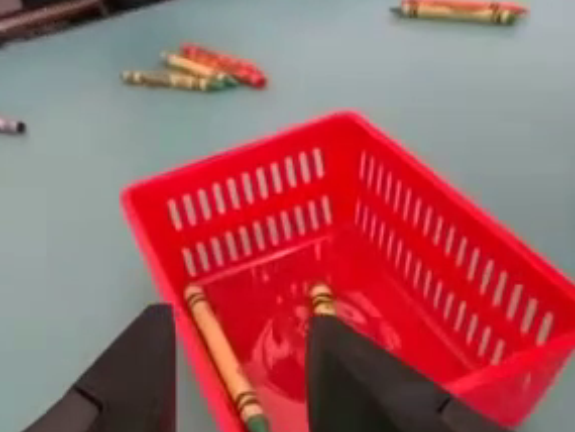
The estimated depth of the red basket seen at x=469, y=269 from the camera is 0.247 m.
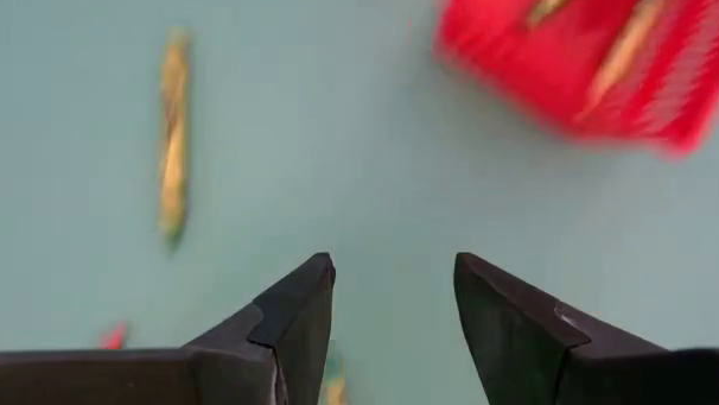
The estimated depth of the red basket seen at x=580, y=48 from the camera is 0.204 m.
